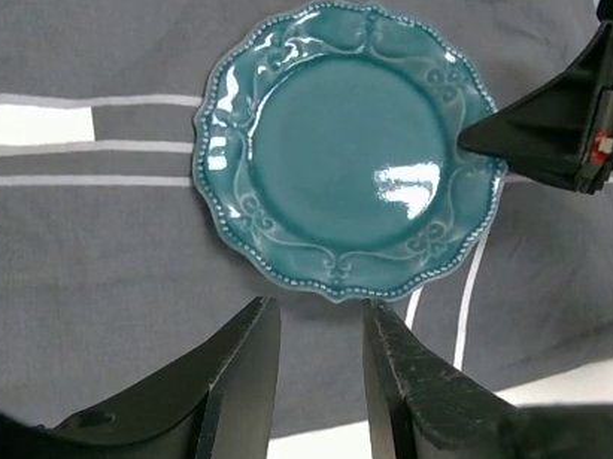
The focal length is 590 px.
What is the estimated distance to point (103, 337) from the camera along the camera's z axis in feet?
1.119

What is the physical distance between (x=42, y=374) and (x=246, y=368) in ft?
0.842

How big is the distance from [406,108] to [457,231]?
0.099 m

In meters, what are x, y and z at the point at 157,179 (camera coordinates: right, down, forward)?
(-0.091, -0.030, 0.363)

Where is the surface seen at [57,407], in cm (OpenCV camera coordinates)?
(-13.8, 9.9, 32.6)

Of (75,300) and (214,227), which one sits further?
(214,227)

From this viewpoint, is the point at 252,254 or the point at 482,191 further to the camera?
the point at 482,191

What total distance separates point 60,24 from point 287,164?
161mm

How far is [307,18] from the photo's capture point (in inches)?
16.28

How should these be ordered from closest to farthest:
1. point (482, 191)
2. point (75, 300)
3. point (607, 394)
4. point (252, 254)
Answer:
1. point (75, 300)
2. point (252, 254)
3. point (482, 191)
4. point (607, 394)

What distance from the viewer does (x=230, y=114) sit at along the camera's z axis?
379 mm

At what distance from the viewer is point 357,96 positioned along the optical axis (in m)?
0.423

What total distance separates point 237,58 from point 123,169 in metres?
0.104

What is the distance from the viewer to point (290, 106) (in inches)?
15.90

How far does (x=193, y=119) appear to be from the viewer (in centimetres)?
37.8

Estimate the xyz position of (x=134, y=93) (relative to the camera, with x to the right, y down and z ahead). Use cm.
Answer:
(-10.6, -8.4, 36.8)

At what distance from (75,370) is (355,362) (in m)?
0.175

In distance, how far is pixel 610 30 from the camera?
35.8cm

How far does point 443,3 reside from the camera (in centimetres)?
46.9

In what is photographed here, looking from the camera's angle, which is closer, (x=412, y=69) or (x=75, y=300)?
(x=75, y=300)

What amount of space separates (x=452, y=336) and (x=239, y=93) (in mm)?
229

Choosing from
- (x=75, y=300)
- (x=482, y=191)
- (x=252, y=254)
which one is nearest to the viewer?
(x=75, y=300)

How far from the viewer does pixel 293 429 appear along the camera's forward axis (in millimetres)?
372
